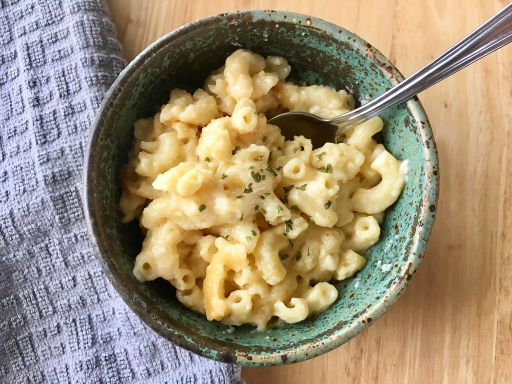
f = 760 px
[request] What is the depth value of the spot at (178, 182)?
1: 168 mm
2: 495 mm
3: 289 mm
[reply] 3
[request] what is distance between the bowl of macaroni and cheese seen at (257, 190) and the teal speckled bowl seen at (311, 67)
1: 207 mm
2: 66 mm
3: 96 mm
4: 141 mm
[reply] 2
[request] How far from the camera would you say the teal speckled bowl seen at (311, 67) is?
1: 327 mm
2: 600 mm
[reply] 1
[request] I'd like the distance from the camera to the bowl of macaroni and cheese seen at (257, 190).
1: 296 mm
2: 479 mm
[reply] 1
